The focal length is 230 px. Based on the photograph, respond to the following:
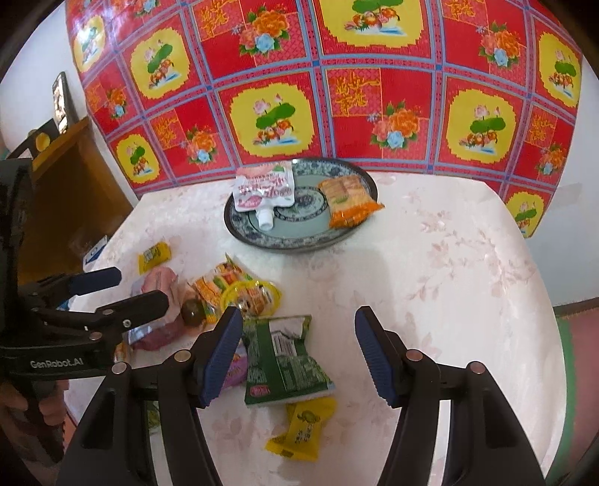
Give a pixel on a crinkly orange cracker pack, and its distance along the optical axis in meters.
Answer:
(348,200), 0.201 meters

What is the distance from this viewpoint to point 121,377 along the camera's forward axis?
52 mm

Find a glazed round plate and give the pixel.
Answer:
[295, 243]

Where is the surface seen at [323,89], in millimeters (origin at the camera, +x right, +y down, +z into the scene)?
(28, -197, 230)

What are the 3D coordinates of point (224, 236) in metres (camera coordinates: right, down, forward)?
(-0.088, -0.016, 0.256)

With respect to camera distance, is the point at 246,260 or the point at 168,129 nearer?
the point at 246,260

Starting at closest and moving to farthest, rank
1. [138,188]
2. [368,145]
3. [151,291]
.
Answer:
[151,291]
[368,145]
[138,188]

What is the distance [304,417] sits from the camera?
0.370ft

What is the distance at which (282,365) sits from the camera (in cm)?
12.7

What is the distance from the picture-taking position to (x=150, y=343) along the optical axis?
0.531 feet

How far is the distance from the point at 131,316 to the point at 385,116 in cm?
32.2

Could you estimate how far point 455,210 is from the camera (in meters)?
0.215

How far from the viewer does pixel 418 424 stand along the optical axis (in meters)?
0.044

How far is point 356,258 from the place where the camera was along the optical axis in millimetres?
203

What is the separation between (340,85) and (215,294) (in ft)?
0.872

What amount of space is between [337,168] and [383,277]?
17.2cm

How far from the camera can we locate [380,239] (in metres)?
0.212

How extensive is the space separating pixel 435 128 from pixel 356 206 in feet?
0.589

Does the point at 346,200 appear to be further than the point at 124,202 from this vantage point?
No

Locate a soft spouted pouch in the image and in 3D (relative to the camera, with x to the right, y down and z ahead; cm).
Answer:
[263,191], at (-4.0, -6.6, 24.6)
